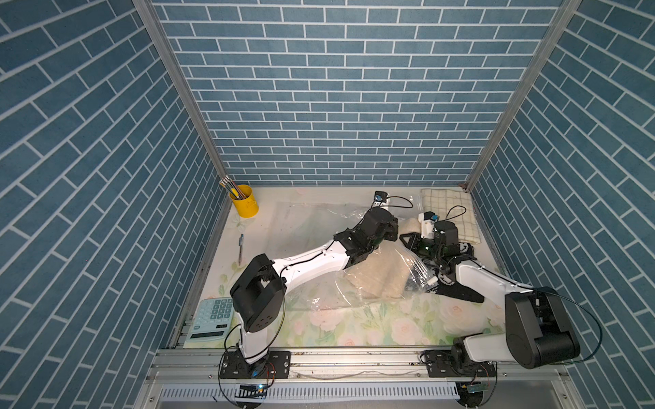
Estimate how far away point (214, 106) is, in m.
0.950
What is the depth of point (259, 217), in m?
1.110
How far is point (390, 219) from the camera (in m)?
0.623
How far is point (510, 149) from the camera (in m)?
0.982
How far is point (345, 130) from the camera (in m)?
1.027
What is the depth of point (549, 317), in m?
0.473
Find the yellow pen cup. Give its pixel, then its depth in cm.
(247, 207), 105.4 cm
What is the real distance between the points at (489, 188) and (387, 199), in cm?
66.9
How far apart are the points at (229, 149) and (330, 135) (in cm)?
45.3
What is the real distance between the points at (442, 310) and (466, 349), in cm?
21.8
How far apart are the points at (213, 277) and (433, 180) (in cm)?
107.3
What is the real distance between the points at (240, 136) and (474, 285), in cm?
99.3
